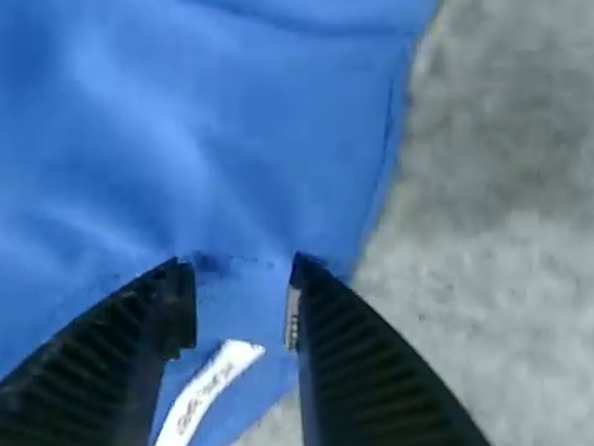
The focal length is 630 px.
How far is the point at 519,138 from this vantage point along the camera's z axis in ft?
0.392

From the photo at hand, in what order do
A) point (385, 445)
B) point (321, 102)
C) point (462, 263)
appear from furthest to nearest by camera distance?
1. point (462, 263)
2. point (321, 102)
3. point (385, 445)

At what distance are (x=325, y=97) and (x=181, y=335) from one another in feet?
0.173

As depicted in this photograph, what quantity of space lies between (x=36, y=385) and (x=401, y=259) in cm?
7.7

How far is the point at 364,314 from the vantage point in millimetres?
112

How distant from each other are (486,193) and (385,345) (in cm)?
4.0

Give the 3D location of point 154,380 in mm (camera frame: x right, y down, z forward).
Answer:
(-25, 28, 111)

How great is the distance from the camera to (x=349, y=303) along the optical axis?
0.376ft

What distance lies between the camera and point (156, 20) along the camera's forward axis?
10.3cm

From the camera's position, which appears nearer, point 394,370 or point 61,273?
point 394,370

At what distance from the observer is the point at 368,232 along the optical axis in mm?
131

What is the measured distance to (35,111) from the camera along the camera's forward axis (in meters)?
0.111

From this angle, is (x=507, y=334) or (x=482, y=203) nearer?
(x=482, y=203)

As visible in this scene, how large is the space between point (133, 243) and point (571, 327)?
9.9cm

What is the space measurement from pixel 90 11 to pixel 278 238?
0.055m

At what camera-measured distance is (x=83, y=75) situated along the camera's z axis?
107 millimetres

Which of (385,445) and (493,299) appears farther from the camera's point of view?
(493,299)

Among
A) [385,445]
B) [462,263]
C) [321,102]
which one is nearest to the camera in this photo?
[385,445]

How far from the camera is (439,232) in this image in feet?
0.434

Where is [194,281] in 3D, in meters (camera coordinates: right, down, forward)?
(-0.020, 0.012, 0.125)

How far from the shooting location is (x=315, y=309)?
11.4cm

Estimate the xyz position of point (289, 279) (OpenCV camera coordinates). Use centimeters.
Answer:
(-0.2, 1.2, 13.3)

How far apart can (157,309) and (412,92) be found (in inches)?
2.35
